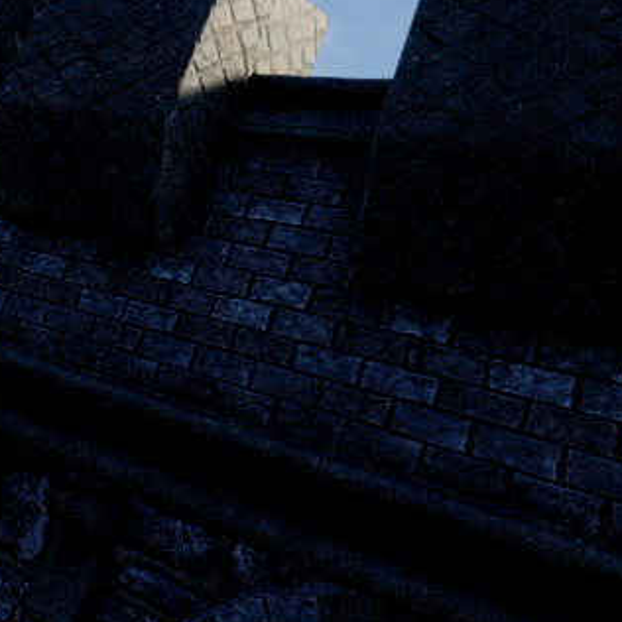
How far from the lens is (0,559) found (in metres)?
3.99

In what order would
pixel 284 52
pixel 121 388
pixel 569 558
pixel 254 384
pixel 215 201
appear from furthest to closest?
pixel 284 52 → pixel 215 201 → pixel 121 388 → pixel 254 384 → pixel 569 558

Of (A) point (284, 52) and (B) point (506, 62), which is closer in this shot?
(B) point (506, 62)

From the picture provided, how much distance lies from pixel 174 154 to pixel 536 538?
2.56 m

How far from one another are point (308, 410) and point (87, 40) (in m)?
2.58

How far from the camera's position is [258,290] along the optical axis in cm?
337

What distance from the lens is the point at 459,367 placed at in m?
2.87

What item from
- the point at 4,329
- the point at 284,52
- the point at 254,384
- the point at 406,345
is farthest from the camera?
the point at 284,52

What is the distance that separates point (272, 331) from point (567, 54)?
1.85m

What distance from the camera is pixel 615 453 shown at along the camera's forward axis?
2.56m

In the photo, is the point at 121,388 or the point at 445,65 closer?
the point at 445,65

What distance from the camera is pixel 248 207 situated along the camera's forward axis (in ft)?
11.7

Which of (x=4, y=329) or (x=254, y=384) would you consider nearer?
(x=254, y=384)

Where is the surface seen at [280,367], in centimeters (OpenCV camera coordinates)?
(-16, 27, 318)

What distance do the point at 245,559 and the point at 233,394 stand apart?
94 centimetres

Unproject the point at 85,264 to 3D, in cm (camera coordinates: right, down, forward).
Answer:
(-140, -29, 386)

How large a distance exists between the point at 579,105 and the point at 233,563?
111 inches

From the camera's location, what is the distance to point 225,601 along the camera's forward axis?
3389 mm

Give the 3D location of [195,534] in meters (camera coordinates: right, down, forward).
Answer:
(-0.65, 1.25, 3.60)

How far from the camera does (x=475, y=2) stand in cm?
282

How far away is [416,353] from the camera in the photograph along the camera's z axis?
296cm

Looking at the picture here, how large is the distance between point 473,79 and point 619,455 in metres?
1.67

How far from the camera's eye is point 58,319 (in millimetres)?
3797
